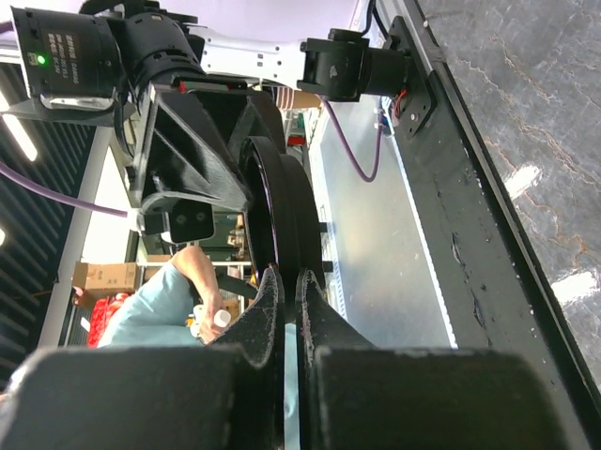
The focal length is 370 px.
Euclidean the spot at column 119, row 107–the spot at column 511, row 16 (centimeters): 35.5
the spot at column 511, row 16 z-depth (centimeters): 33.9
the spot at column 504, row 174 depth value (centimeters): 34.4
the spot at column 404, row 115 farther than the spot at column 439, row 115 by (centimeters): 7.7
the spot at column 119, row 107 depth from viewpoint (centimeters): 27.3
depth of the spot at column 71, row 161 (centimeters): 385.7
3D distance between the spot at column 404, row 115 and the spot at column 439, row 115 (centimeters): 8.3
